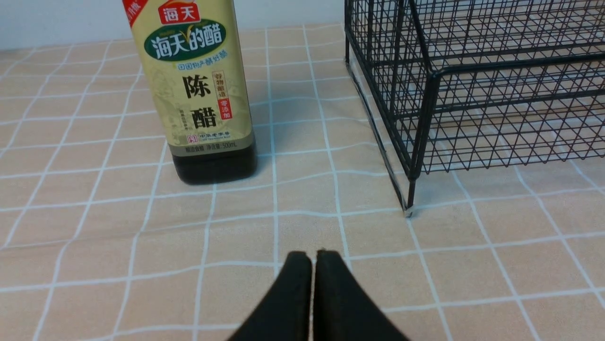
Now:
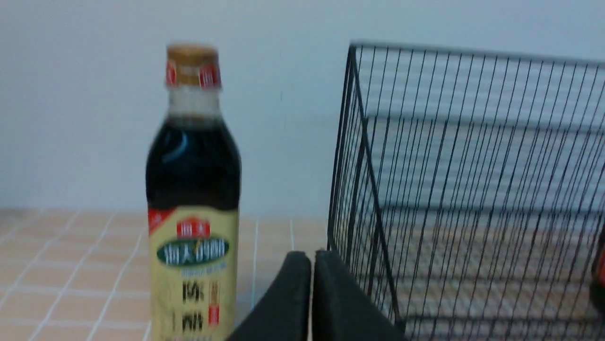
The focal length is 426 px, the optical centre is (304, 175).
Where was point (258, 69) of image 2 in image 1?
out of view
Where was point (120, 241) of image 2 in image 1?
[122, 67]
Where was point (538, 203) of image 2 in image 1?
out of view
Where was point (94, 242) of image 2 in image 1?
[95, 71]
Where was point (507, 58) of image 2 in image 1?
out of view
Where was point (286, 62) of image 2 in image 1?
out of view
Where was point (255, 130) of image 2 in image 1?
out of view
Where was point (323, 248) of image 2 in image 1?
[340, 49]
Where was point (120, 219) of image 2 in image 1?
[117, 45]
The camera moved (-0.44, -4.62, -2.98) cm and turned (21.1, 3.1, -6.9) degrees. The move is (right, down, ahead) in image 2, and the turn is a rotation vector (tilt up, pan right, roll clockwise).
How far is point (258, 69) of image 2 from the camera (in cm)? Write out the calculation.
In image 1: out of view, so can't triangulate
Depth ~ 53.4 cm
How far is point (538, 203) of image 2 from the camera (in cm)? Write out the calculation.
In image 1: out of view, so can't triangulate
Depth ~ 64.3 cm
